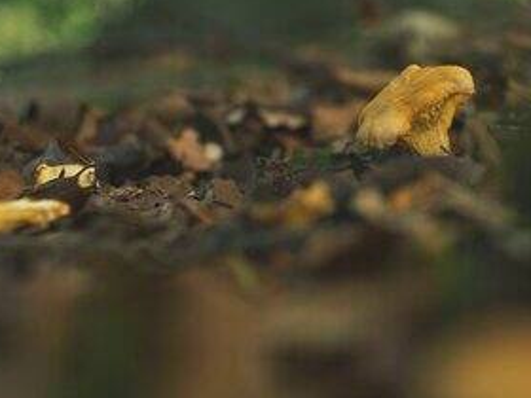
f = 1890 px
**Tell me how far into the scene the blurred foreground mushroom @ x=4, y=217 sits, measured from the camera. I need it in mm.**
719 millimetres

**If I'm looking through this camera, how far away is the mushroom cap @ x=416, y=108 (mm)?**
840 millimetres

**i need the depth for the point at x=486, y=357
I need it in mm.**
540 millimetres

**depth of the point at x=165, y=330
I need it in mm.**
562 millimetres

**What's the z-distance of the point at x=514, y=321 from the camera (mm)?**
551 millimetres

**what is distance of the point at x=420, y=266 to the camera
I need it in mm.**
583 millimetres

**Please determine how far apart the blurred foreground mushroom @ x=4, y=217 and the mushroom cap @ x=416, y=108 are. I need it in mm.**
204 millimetres

**How far is it from the point at x=165, y=330 over to the point at x=420, y=266 (mm)?**
81 millimetres

